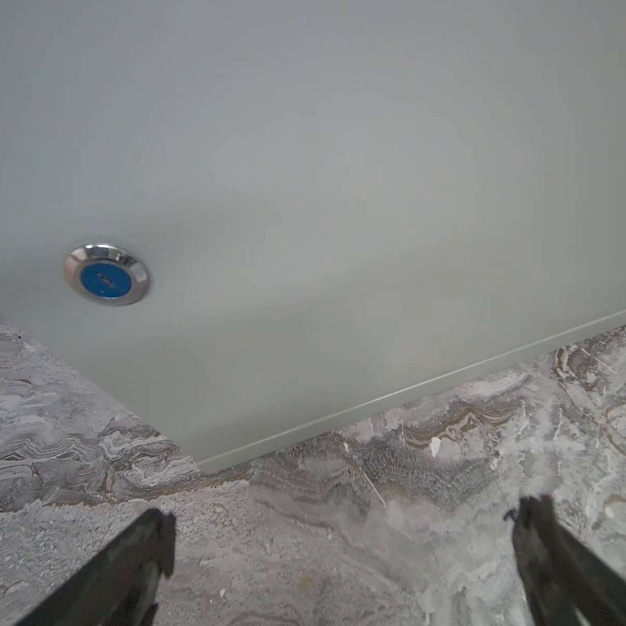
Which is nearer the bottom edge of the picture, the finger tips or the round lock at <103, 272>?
the finger tips
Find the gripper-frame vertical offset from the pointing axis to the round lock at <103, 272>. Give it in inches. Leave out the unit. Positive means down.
-1.8
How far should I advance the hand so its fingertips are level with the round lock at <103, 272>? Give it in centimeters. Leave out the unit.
6.0
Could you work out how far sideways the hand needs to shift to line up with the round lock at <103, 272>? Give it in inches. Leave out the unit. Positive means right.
-3.3
